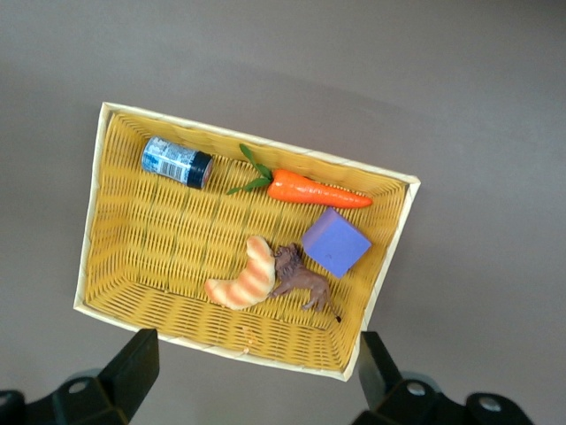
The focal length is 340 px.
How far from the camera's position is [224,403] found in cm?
54.7

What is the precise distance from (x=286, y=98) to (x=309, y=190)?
0.419 ft

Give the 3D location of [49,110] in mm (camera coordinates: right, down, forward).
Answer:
(-322, -141, 462)

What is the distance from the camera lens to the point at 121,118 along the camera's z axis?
0.41 meters

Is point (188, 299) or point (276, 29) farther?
point (188, 299)

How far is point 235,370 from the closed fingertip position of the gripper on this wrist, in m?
0.42

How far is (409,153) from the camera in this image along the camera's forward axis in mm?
467

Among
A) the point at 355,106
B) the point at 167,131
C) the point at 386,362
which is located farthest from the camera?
the point at 355,106

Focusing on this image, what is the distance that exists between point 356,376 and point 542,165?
1.345 feet

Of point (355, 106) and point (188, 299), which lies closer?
point (355, 106)

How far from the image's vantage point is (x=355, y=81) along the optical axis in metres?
0.45

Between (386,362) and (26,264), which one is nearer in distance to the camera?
(386,362)

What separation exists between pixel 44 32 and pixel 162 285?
14.71 inches

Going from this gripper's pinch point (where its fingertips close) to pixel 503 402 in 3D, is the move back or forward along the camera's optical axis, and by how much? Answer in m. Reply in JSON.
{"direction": "back", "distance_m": 0.070}

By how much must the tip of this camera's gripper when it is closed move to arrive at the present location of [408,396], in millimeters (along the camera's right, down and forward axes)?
(47, -6, -63)

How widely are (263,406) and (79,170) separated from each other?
45.5 cm

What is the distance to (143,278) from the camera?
507 millimetres

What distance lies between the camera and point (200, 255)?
0.50 m

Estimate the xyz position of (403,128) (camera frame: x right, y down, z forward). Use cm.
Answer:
(16.0, -11.5, 46.1)

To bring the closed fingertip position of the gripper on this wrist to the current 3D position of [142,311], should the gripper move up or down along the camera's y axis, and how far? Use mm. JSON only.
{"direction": "down", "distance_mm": 76}

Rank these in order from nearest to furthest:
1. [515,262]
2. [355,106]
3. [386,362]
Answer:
[386,362]
[355,106]
[515,262]

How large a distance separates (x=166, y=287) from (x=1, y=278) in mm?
251

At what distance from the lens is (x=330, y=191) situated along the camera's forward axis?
0.45 m

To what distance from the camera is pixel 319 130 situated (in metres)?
0.46

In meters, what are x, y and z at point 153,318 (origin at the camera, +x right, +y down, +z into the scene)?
(-0.182, 0.144, 0.471)

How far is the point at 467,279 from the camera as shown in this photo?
50.0 cm

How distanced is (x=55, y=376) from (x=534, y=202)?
2.540 ft
